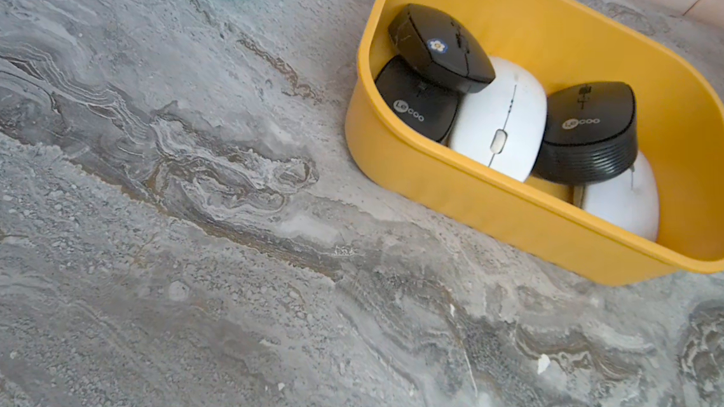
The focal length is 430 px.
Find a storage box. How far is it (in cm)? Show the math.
Position in the image: (529, 23)
Edges: (506, 242), (608, 18)
Size in the image = √((608 - 506)² + (242 - 18)²) = 246 px
Real size ≈ 16.5 cm
Depth = focal length × real size / size in the image = 430 × 16.5 / 246 = 28.8 cm
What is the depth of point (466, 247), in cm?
27.0
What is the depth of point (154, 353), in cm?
20.7
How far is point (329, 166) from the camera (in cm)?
27.1
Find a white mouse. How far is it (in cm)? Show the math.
Position in the image: (503, 113)
Edges: (463, 98), (543, 134)
Size in the image = √((543 - 463)² + (134 - 98)²) = 88 px
Real size ≈ 5.6 cm
Depth = focal length × real size / size in the image = 430 × 5.6 / 88 = 27.4 cm
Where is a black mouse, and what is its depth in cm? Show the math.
Position in the image: (431, 37)
Edges: (401, 10), (480, 89)
Size in the image = √((480 - 401)² + (89 - 10)²) = 112 px
Real size ≈ 7.1 cm
Depth = focal length × real size / size in the image = 430 × 7.1 / 112 = 27.3 cm
